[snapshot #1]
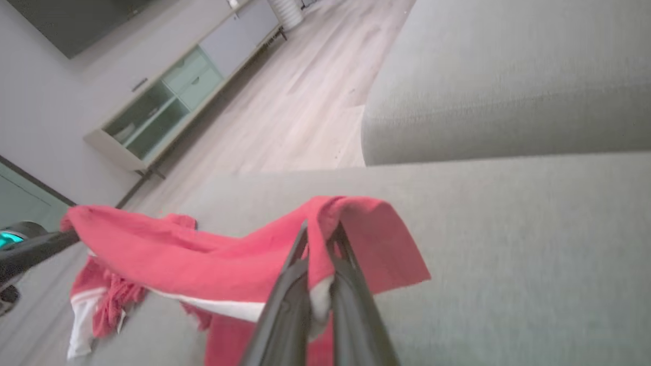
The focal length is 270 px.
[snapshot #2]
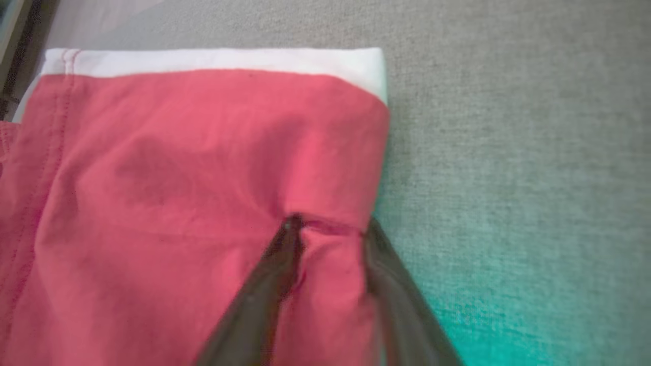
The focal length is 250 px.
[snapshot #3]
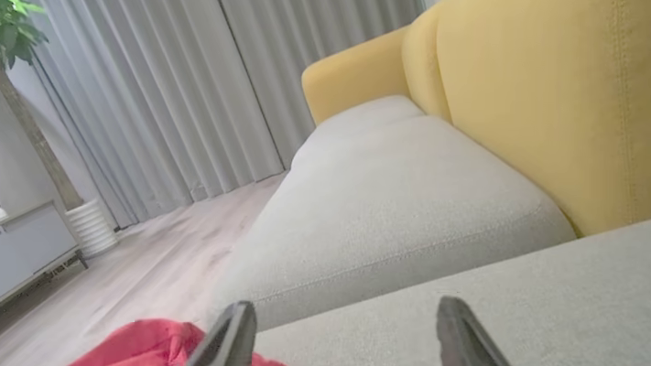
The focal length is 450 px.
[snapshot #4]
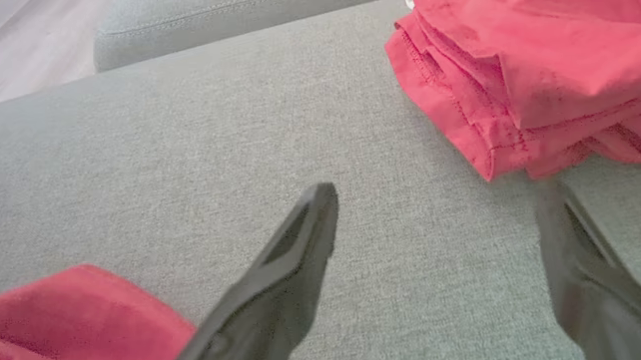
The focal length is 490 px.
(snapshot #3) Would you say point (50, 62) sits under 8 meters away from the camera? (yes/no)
yes
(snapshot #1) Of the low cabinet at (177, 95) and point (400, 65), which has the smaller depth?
point (400, 65)
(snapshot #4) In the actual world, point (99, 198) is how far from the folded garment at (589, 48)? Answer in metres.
approximately 0.26 meters
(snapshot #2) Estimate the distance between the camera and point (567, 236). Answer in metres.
approximately 0.07 meters
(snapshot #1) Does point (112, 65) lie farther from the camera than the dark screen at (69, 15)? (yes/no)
yes
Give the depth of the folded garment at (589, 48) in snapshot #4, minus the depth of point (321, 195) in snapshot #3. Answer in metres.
-0.76 meters
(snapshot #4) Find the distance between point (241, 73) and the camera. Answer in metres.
approximately 0.36 meters
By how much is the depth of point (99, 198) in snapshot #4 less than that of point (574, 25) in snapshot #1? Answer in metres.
0.08 meters
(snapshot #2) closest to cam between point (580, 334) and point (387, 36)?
point (580, 334)
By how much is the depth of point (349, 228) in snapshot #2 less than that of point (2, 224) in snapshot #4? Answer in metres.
0.21 meters
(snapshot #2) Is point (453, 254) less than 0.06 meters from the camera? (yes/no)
no
